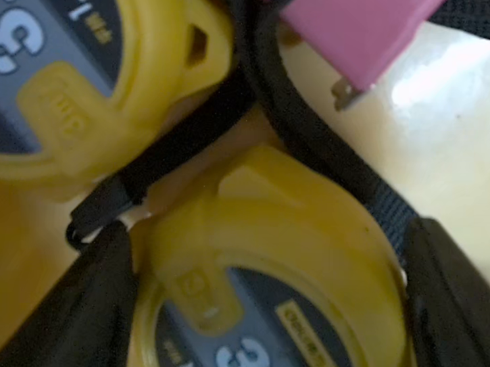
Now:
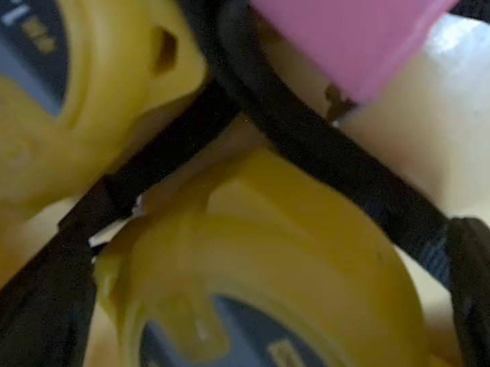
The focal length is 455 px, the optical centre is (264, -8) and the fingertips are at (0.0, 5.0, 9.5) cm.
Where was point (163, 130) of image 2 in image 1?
[182, 121]
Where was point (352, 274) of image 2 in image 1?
[347, 242]
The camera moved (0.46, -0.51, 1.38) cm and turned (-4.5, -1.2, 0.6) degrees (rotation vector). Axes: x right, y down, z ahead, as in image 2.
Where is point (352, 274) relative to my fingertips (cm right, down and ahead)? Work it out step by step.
Match in image 1: (347, 242)
Lens distortion: small
Without the rotation = (347, 242) rotated by (4.5, 1.2, -0.6) degrees = (356, 197)
Parallax in y = 197 - 274 = -77 px
Pixels from centre = 197 - (-8) = 205 px
Depth = (focal length * move down - pixels from centre * move ahead) / parallax = (455 * (-0.51) - 205 * 1.38) / (-77) = (-232.05 - 282.9) / (-77) = -514.95 / (-77) = 6.7 cm
Right of the camera: about 1.3 cm
Down from the camera: about 3.9 cm
From the fingertips = (right, down, depth) - fingertips = (1.3, 3.9, 6.7) - (0.0, 5.0, 9.5) = (1.3, -1.1, -2.8) cm
Would closing now pinch that exact spot? no
